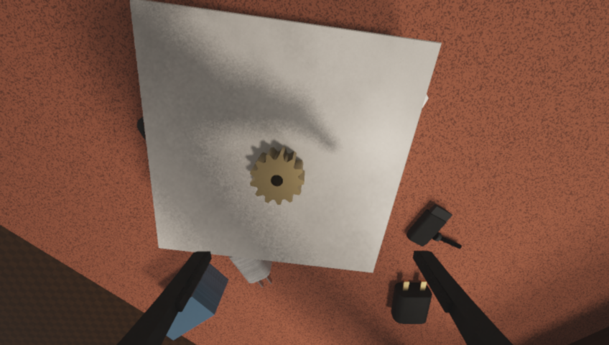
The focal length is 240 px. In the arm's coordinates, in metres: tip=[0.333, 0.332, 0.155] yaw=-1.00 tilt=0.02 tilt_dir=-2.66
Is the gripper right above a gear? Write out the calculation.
Gear: pixel (276, 182)
Where the gripper would land: (310, 176)
Error right in the image ≈ -0.028 m
Error up in the image ≈ 0.001 m
Image right, in the arm's axes = (cos(yaw), sin(yaw)) = (cos(-1.00), sin(-1.00)) = (0.540, -0.841)
Image up, in the arm's axes = (-sin(yaw), cos(yaw)) = (0.841, 0.540)
Move = error right × image right + error up × image up = -0.028 × (0.540, -0.841) + 0.001 × (0.841, 0.540) = (-0.014, 0.024) m
Goal = tip + move = (0.333, 0.332) + (-0.014, 0.024) = (0.319, 0.356) m
Length of the move = √((-0.014)² + 0.024²) = 0.028 m
Lined up (within 0.02 m)? 0.028 ≥ 0.02, so no
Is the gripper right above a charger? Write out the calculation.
Charger: pixel (253, 269)
Where the gripper would land: (310, 176)
Error right in the image ≈ -0.068 m
Error up in the image ≈ -0.130 m
Image right, in the arm's axes = (cos(yaw), sin(yaw)) = (cos(-1.00), sin(-1.00)) = (0.540, -0.841)
Image up, in the arm's axes = (-sin(yaw), cos(yaw)) = (0.841, 0.540)
Move = error right × image right + error up × image up = -0.068 × (0.540, -0.841) + (-0.130) × (0.841, 0.540) = (-0.146, -0.013) m
Goal = tip + move = (0.333, 0.332) + (-0.146, -0.013) = (0.187, 0.319) m
Length of the move = √((-0.146)² + (-0.013)²) = 0.147 m
Lined up (within 0.02 m)? 0.147 ≥ 0.02, so no
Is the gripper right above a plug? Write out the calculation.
Plug: pixel (428, 225)
Where the gripper would land: (310, 176)
Error right in the image ≈ 0.135 m
Error up in the image ≈ -0.083 m
Image right, in the arm's axes = (cos(yaw), sin(yaw)) = (cos(-1.00), sin(-1.00)) = (0.540, -0.841)
Image up, in the arm's axes = (-sin(yaw), cos(yaw)) = (0.841, 0.540)
Move = error right × image right + error up × image up = 0.135 × (0.540, -0.841) + (-0.083) × (0.841, 0.540) = (0.003, -0.158) m
Goal = tip + move = (0.333, 0.332) + (0.003, -0.158) = (0.336, 0.174) m
Length of the move = √(0.003² + (-0.158)²) = 0.158 m
Lined up (within 0.02 m)? 0.158 ≥ 0.02, so no
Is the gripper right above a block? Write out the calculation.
Block: pixel (200, 302)
Where the gripper would land: (310, 176)
Error right in the image ≈ -0.128 m
Error up in the image ≈ -0.160 m
Image right, in the arm's axes = (cos(yaw), sin(yaw)) = (cos(-1.00), sin(-1.00)) = (0.540, -0.841)
Image up, in the arm's axes = (-sin(yaw), cos(yaw)) = (0.841, 0.540)
Move = error right × image right + error up × image up = -0.128 × (0.540, -0.841) + (-0.160) × (0.841, 0.540) = (-0.204, 0.021) m
Goal = tip + move = (0.333, 0.332) + (-0.204, 0.021) = (0.129, 0.353) m
Length of the move = √((-0.204)² + 0.021²) = 0.205 m
Lined up (within 0.02 m)? 0.205 ≥ 0.02, so no
